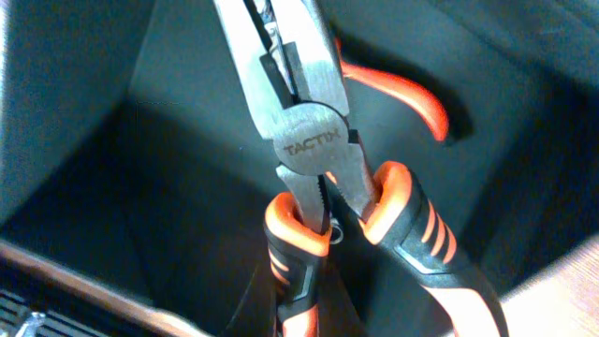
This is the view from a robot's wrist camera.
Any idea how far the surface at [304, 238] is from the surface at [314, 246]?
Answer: 0.3 cm
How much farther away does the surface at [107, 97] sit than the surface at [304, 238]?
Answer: 8.3 cm
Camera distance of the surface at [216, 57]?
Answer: 16.3 cm
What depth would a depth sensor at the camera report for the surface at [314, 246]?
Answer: 7.8 cm
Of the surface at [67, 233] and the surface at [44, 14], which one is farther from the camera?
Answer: the surface at [67, 233]
